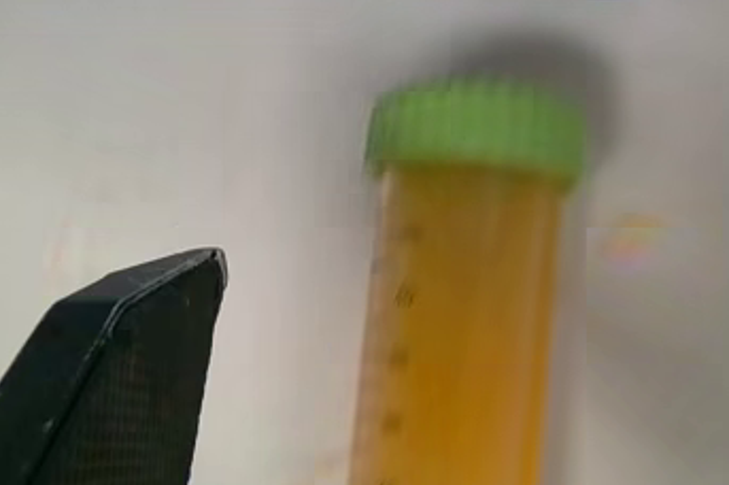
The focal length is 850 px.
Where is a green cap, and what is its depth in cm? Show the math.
Position in the image: (500, 124)
Edges: (370, 121), (585, 135)
Span in pixels = √((585 − 370)² + (135 − 121)²) = 215 px
True span ≈ 3.4 cm
Depth = focal length × true span / span in pixels = 850 × 3.4 / 215 = 13.4 cm
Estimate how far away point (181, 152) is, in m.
0.166
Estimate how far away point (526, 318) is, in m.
0.129
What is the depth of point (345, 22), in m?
0.165
